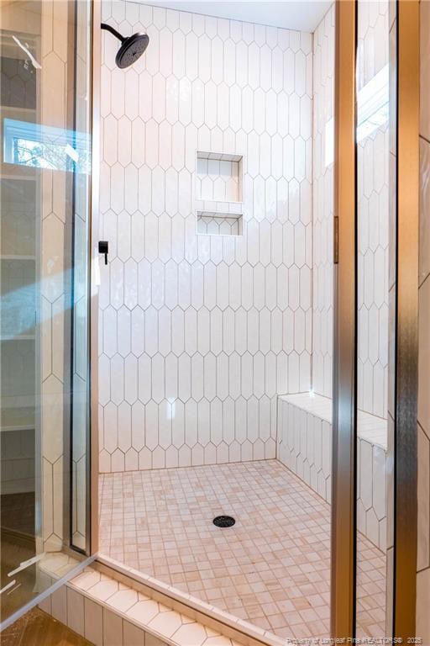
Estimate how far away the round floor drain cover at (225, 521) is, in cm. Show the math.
Edges: (212, 521), (235, 521)
Real size ≈ 10.5 cm
Size in the image = 235 - 212 = 23 px
Focal length ≈ 370 px
Distance = focal length · real size / size in the image = 370 · 10.5 / 23 = 168.9 cm
